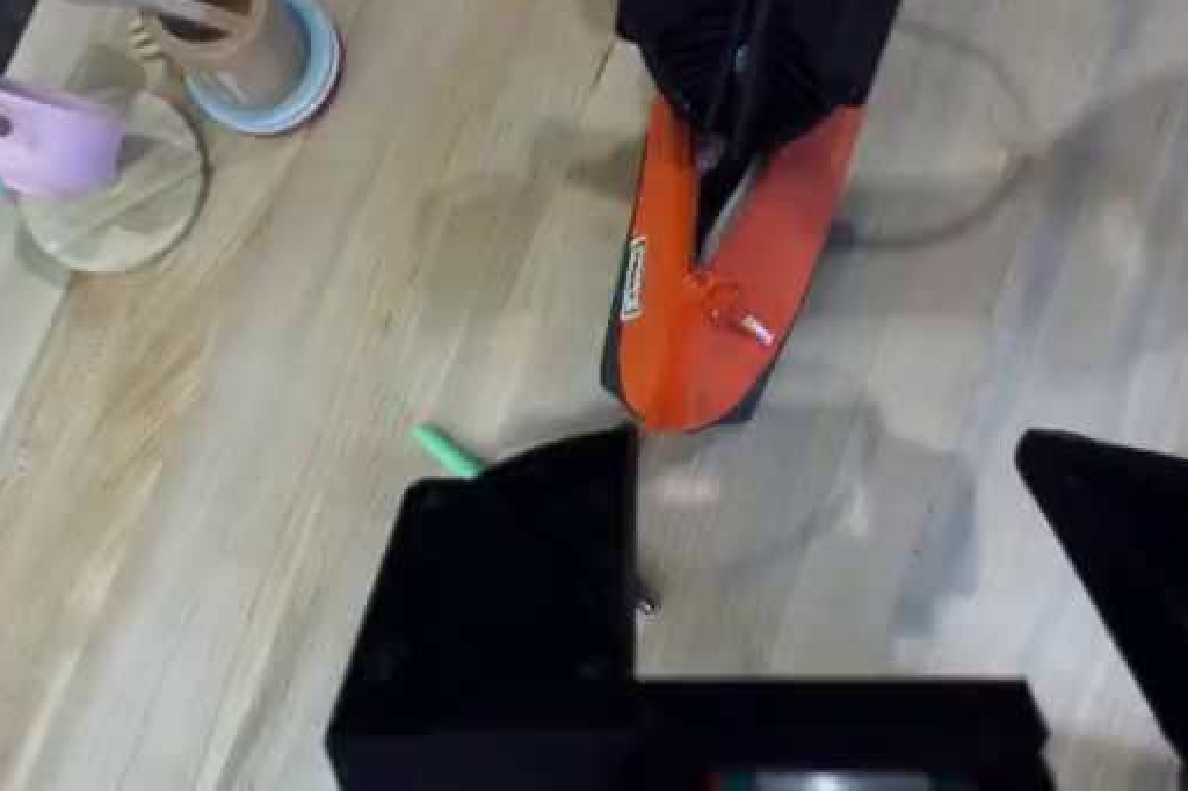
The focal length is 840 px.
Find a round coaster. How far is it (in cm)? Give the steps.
Location: (112, 230)
Edge pixels: (68, 265), (177, 112)
Apparent size = √((177 − 68)² + (265 − 112)²) = 188 px
Actual size ≈ 9.8 cm
Distance = focal length × actual size / apparent size = 840 × 9.8 / 188 = 43.8 cm
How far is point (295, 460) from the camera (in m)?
0.43
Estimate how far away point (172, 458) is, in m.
0.43
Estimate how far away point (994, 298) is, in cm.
41.1
